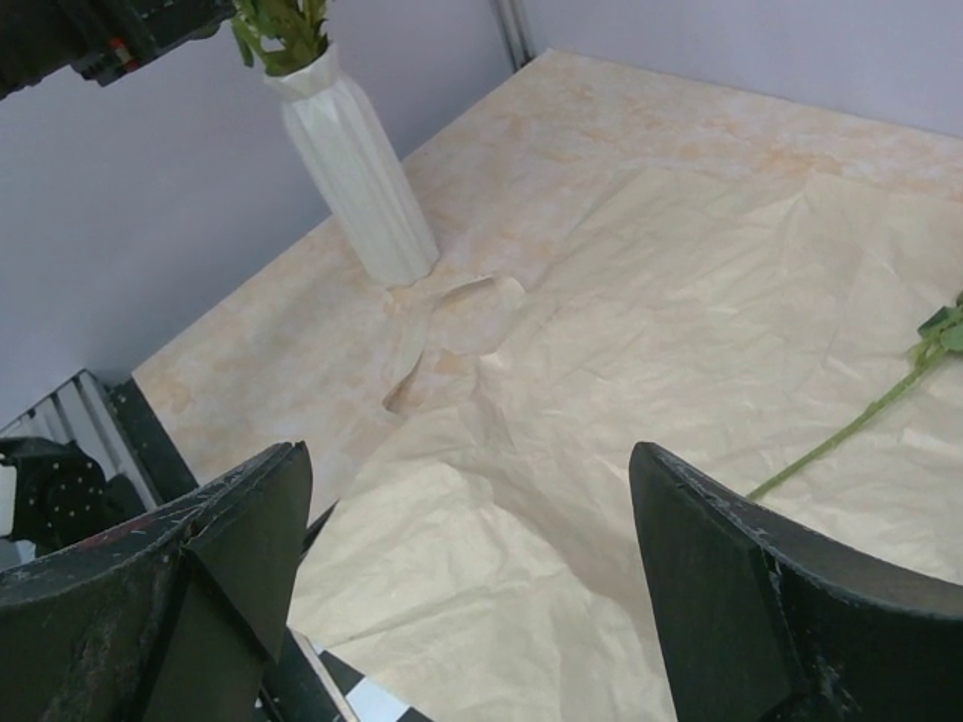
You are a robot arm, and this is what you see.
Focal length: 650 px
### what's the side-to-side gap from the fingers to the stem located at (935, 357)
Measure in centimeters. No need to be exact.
right by 32

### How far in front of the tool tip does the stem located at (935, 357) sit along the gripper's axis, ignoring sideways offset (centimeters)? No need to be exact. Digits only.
22

